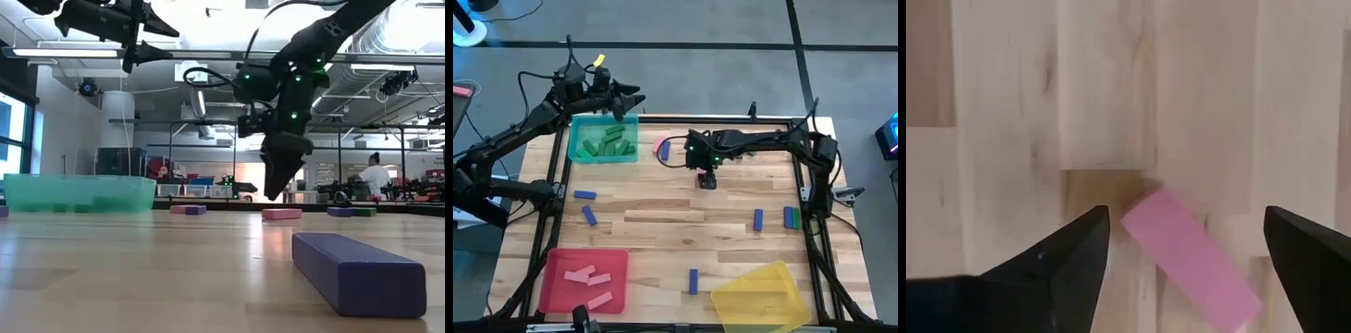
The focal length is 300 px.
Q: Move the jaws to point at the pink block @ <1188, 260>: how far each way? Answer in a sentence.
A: That's 0.0 in to the left and 1.3 in down.
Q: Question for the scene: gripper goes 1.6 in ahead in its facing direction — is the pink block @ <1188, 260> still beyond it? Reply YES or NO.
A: NO.
